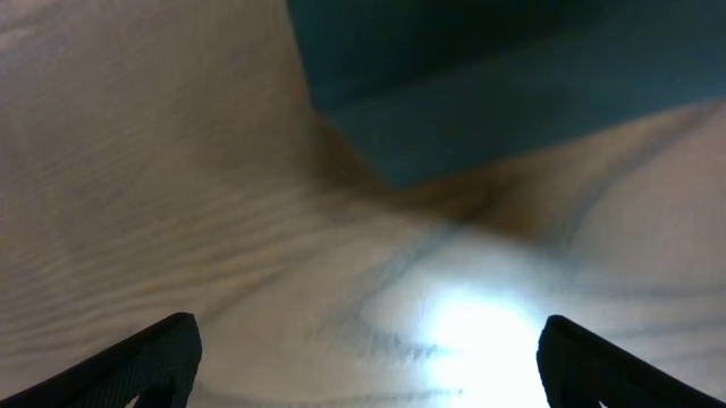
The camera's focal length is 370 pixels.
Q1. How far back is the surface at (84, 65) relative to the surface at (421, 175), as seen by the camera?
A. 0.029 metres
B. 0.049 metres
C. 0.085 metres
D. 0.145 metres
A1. B.

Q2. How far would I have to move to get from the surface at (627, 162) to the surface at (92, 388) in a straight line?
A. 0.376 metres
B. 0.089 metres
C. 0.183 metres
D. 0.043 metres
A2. C.

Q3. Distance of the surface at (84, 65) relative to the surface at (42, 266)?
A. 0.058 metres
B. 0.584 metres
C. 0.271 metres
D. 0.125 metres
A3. D.

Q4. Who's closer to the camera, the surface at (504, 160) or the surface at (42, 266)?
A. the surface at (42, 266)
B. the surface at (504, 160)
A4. B.

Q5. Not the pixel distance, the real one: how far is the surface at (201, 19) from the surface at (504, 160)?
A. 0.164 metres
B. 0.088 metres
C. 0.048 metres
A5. A.

